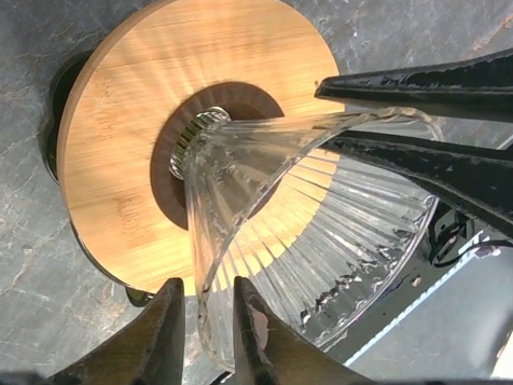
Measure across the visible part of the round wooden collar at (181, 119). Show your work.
Real size: about 10.4 cm
Endpoints: (77, 238), (284, 3)
Apparent size = sqrt((284 - 77)^2 + (238 - 3)^2) = 313 px
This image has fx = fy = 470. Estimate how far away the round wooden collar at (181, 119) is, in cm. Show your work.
Depth = focal length * real size / apparent size = 470 * 10.4 / 313 = 15.6 cm
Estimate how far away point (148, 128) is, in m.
0.15
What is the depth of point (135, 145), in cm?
15.5
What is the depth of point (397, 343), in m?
0.53
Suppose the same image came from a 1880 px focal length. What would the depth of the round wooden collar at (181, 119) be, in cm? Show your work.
Depth = focal length * real size / apparent size = 1880 * 10.4 / 313 = 62.5 cm
